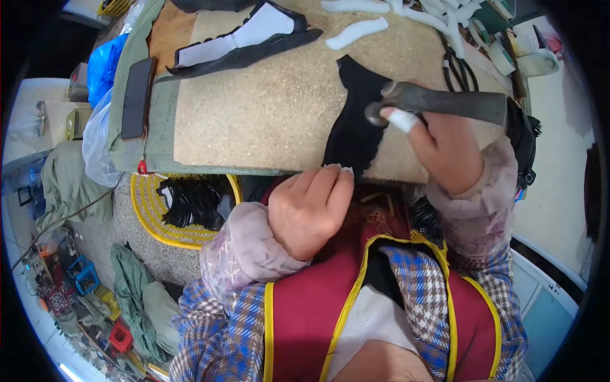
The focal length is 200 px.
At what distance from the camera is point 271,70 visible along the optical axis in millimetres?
235

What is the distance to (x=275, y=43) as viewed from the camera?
0.672 ft

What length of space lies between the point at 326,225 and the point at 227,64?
0.238 meters

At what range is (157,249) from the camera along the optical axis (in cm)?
109.4

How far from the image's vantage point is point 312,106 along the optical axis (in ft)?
0.824

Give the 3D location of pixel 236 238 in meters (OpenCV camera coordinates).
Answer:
(-0.065, 0.046, 0.185)

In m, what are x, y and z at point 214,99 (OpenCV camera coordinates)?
(-0.127, -0.135, 0.243)

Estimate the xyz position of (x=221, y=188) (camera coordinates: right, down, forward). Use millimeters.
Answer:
(-350, -15, 808)

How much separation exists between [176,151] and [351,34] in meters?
0.327

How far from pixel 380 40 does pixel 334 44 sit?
82mm

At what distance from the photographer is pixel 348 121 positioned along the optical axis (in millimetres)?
243

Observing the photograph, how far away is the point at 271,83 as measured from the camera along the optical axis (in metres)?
0.241

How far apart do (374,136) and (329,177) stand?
9.9cm

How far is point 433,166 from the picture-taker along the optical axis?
13.2 centimetres

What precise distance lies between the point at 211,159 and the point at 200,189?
0.681 meters

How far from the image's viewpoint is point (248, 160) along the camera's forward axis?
0.267m

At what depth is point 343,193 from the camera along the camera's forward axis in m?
0.176
